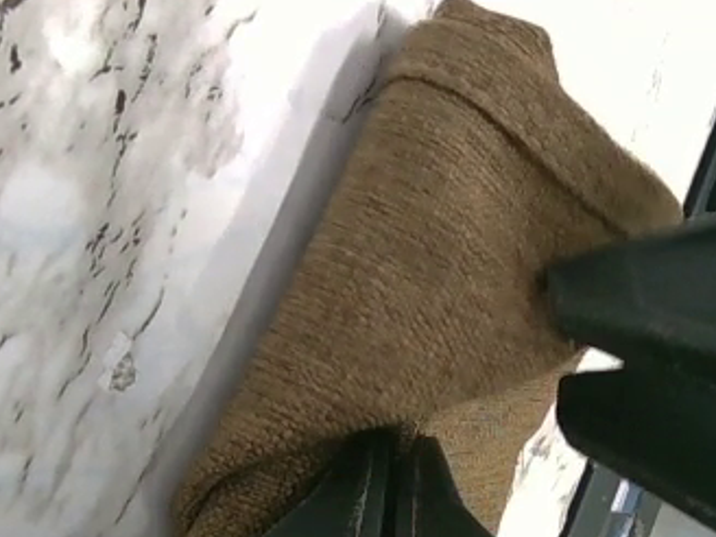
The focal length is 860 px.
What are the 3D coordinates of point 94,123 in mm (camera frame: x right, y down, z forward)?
(-28, -15, 97)

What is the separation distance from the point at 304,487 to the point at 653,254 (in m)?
0.058

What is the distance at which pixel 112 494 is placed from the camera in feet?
0.362

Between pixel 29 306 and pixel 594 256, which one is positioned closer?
pixel 29 306

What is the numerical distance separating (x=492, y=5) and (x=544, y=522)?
17.0 centimetres

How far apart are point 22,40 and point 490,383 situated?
74 millimetres

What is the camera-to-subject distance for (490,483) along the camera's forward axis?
17.2 centimetres

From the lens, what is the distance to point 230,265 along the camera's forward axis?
0.119 meters

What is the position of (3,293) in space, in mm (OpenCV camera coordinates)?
(-37, 3, 92)

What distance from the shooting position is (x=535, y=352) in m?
0.127

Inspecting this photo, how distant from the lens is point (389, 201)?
0.397ft

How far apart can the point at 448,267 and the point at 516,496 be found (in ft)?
0.452

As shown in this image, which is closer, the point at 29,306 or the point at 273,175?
the point at 29,306

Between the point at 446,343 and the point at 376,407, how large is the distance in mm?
13

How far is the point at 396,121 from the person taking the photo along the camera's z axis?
12.5 centimetres

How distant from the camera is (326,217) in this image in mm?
125

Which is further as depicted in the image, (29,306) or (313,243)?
(313,243)

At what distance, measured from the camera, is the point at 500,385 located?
0.127 meters

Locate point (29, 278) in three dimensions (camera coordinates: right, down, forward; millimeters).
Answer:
(-35, 1, 94)

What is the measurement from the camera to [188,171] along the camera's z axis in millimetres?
110
